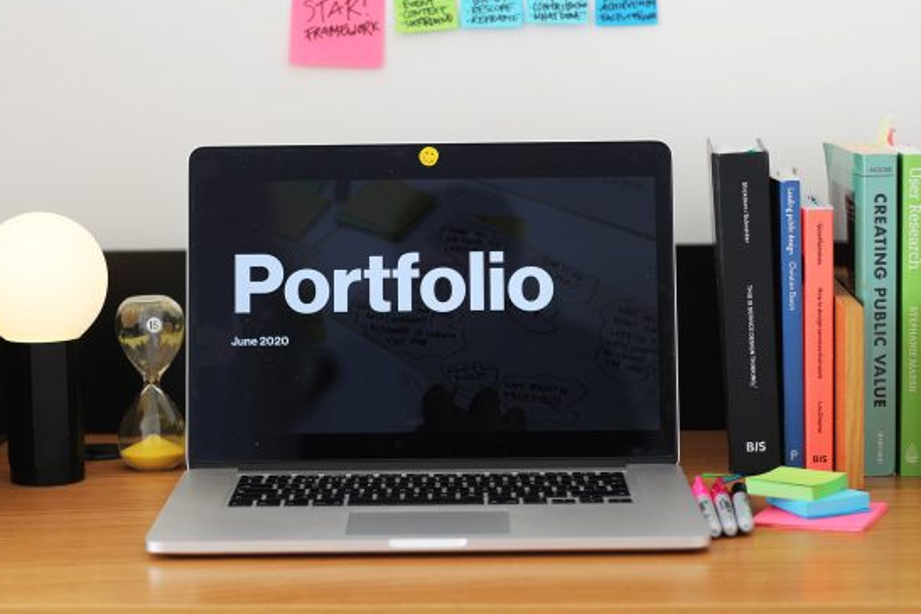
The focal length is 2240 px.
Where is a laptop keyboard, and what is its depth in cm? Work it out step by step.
Position in the image: (427, 488)
Opposite edges: (231, 495), (626, 488)
Size in the image = √((626 - 231)² + (495 - 488)²) = 395 px
True size ≈ 28.0 cm
Distance = focal length · true size / size in the image = 2240 · 28.0 / 395 = 158.8 cm
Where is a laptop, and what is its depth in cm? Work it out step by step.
Position in the image: (430, 350)
Opposite edges: (188, 365), (673, 339)
Size in the image = √((673 - 188)² + (365 - 339)²) = 486 px
True size ≈ 35.9 cm
Distance = focal length · true size / size in the image = 2240 · 35.9 / 486 = 165.5 cm
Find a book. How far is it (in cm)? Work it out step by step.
Position in the image: (746, 307)
Opposite edges: (739, 152), (753, 473)
Size in the image = √((753 - 739)² + (473 - 152)²) = 321 px
True size ≈ 23.4 cm
Distance = focal length · true size / size in the image = 2240 · 23.4 / 321 = 163.3 cm
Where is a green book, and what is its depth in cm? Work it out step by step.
Position in the image: (871, 282)
Opposite edges: (861, 144), (888, 474)
Size in the image = √((888 - 861)² + (474 - 144)²) = 331 px
True size ≈ 24.5 cm
Distance = focal length · true size / size in the image = 2240 · 24.5 / 331 = 165.8 cm
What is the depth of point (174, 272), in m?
1.824
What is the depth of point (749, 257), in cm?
163.2
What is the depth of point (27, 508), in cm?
160.8
